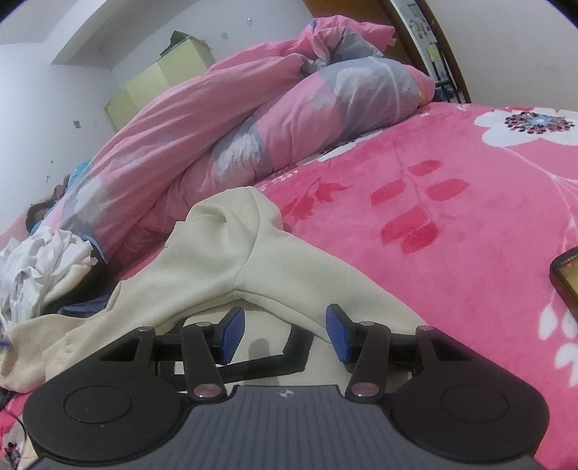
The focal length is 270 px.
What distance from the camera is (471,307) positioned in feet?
0.37

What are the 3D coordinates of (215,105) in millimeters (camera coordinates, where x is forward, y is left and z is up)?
(549, 170, 332)

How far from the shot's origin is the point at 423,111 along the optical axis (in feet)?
1.78

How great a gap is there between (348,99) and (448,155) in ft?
1.10

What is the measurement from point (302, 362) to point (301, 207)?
27.8 cm

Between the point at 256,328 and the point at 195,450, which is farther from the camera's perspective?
the point at 256,328

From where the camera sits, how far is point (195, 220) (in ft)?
0.96

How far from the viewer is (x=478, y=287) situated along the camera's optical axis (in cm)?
11.9

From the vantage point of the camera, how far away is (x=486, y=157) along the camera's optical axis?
231 mm

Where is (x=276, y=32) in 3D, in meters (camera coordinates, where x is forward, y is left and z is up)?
(1.844, 0.101, 1.929)

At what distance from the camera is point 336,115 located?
1.816 ft

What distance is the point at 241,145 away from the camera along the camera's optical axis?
0.59 meters

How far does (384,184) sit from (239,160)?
1.257 ft

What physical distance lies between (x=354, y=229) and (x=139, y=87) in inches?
94.47

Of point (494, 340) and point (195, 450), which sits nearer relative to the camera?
point (195, 450)

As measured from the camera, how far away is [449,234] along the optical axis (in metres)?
0.17

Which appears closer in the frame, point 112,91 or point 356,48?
point 356,48

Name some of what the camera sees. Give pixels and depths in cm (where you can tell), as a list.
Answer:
- bunched pink-and-grey duvet (252, 119): 59.9 cm
- phone (565, 278)
